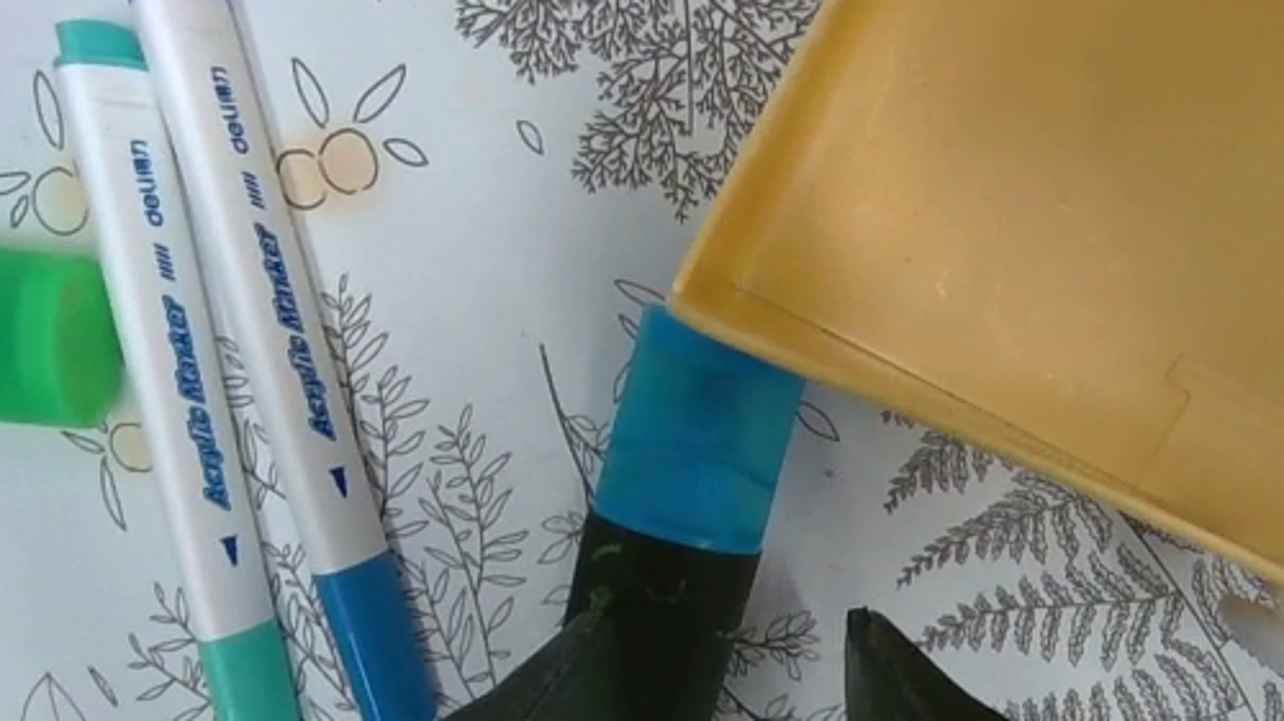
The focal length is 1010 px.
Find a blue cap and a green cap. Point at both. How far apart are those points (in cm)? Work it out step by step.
Blue cap: pixel (681, 519), depth: about 14.8 cm
Green cap: pixel (6, 334), depth: about 14.3 cm
Difference in the image plane: about 10.0 cm
Depth difference = 14.8 - 14.3 = 0.5 cm
Total distance = sqrt(difference in the image plane^2 + depth difference^2) = sqrt(10.0^2 + 0.5^2) = 10.0 cm
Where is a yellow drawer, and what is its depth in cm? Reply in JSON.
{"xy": [1149, 211], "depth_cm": 15.4}
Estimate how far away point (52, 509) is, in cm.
16.5
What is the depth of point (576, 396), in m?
0.161
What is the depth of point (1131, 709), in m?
0.172
